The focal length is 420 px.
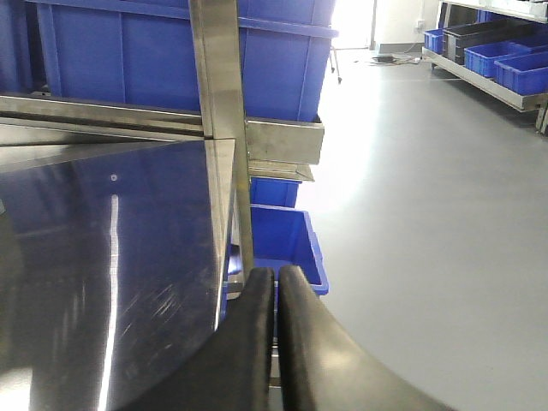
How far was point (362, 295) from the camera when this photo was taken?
147.2 cm

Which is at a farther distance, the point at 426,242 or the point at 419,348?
the point at 426,242

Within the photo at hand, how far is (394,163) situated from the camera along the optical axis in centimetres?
244.7

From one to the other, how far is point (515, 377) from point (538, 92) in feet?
7.48

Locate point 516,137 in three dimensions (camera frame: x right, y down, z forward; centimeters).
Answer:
(156.3, -35.0, 274.0)

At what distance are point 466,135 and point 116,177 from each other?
2.71 m

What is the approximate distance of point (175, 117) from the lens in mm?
671

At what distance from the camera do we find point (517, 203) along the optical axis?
6.604 feet

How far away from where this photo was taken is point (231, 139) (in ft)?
2.13

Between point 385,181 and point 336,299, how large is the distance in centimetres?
96.8

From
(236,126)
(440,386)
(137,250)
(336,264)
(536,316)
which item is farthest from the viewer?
(336,264)

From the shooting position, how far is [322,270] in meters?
1.03

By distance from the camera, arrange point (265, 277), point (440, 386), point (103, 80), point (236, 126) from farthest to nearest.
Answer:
point (440, 386), point (103, 80), point (236, 126), point (265, 277)

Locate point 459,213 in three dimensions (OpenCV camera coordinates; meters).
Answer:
(0.848, 0.099, 1.940)

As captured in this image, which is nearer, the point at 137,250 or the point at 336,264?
the point at 137,250

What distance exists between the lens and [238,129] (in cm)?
64.4

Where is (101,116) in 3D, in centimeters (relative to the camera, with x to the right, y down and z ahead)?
(-26.9, -11.8, 67.0)

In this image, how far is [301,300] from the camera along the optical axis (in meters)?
0.09

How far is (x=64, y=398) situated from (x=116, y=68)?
0.55 m

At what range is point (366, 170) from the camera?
2.36 meters

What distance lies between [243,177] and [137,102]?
0.23 meters

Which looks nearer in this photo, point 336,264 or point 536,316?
point 536,316

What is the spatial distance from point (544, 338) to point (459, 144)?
1.60 m
